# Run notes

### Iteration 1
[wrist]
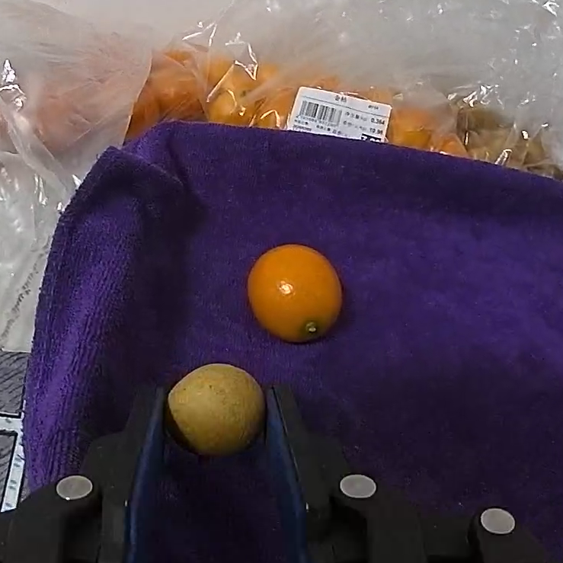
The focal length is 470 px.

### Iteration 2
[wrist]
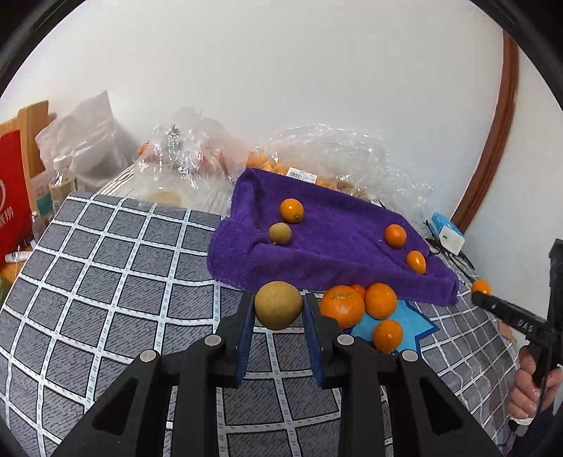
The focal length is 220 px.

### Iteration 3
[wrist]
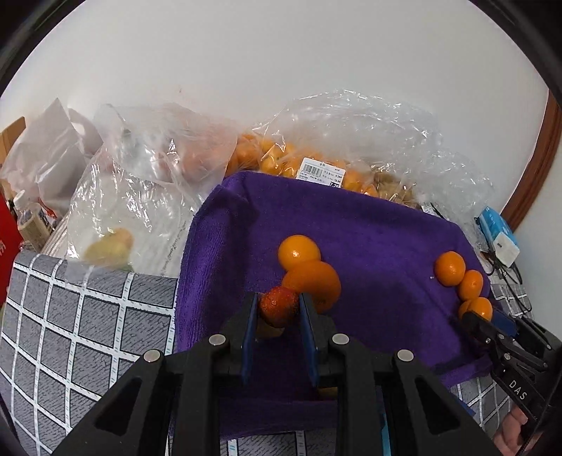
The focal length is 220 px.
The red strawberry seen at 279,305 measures 2.0 centimeters across.
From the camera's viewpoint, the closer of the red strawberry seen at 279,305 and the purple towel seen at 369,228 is the red strawberry.
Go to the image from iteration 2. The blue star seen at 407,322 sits 21.1 centimeters from the camera.
